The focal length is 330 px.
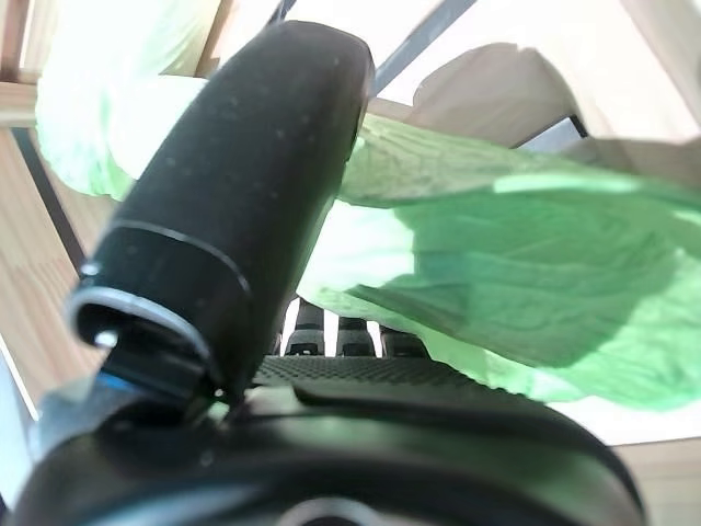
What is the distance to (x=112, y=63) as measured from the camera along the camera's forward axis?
0.665ft

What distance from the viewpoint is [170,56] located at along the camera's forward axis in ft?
0.675

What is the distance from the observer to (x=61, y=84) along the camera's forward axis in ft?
0.698

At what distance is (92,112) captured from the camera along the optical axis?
0.217 metres

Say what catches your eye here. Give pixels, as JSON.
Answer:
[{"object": "green leaves", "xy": [525, 251]}]

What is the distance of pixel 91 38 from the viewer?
0.650 feet

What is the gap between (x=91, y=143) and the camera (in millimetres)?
227

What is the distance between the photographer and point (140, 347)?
0.052 metres

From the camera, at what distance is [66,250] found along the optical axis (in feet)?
0.902
